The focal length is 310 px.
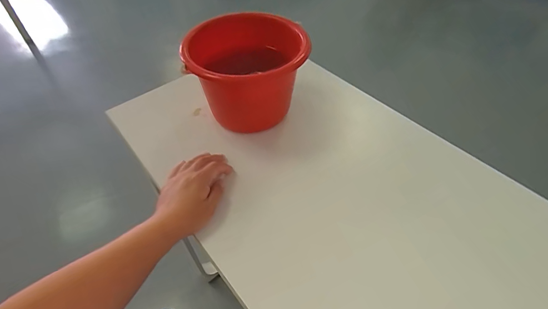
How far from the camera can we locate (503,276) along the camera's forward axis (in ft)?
2.324

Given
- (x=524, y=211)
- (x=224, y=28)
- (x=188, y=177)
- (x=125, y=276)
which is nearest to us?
(x=125, y=276)

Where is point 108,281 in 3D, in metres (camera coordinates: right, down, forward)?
(-0.181, 0.139, 0.340)

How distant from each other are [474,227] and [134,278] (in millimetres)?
743

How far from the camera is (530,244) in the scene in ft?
2.297

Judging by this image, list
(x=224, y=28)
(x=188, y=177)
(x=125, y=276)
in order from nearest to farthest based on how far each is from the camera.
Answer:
(x=125, y=276) → (x=188, y=177) → (x=224, y=28)

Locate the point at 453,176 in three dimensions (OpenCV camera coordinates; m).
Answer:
(0.422, 0.051, 0.752)

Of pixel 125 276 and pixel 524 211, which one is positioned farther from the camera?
pixel 524 211

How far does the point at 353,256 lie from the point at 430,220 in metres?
0.202

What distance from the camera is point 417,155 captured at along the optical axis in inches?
29.10

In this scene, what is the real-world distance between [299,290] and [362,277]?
16.1 centimetres

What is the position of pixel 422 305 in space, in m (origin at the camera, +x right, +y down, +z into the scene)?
(0.349, 0.356, 0.754)

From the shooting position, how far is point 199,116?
563 mm

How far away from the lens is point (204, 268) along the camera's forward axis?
1.073 m

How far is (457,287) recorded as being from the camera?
73.0cm

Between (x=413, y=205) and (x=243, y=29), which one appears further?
(x=413, y=205)

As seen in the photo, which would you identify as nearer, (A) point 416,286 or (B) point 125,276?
(B) point 125,276

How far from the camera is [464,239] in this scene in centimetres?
74.9

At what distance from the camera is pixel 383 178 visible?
0.747 metres

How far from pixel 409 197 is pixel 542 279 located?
299mm

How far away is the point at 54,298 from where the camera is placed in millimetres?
315

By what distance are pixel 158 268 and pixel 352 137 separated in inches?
30.42

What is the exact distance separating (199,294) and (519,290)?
888 mm
